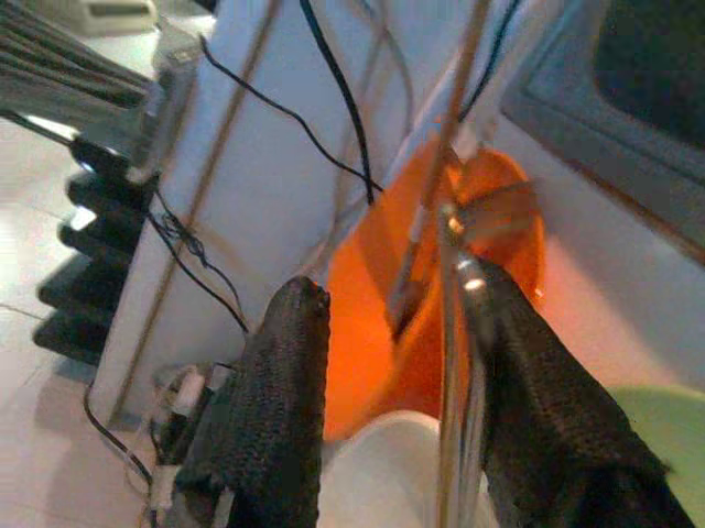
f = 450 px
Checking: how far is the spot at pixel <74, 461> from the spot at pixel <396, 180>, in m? 0.595 metres
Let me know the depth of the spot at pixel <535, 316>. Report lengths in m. 0.076 metres
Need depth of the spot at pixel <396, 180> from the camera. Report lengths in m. 0.319 metres
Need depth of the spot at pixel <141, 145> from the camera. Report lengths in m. 0.377 metres
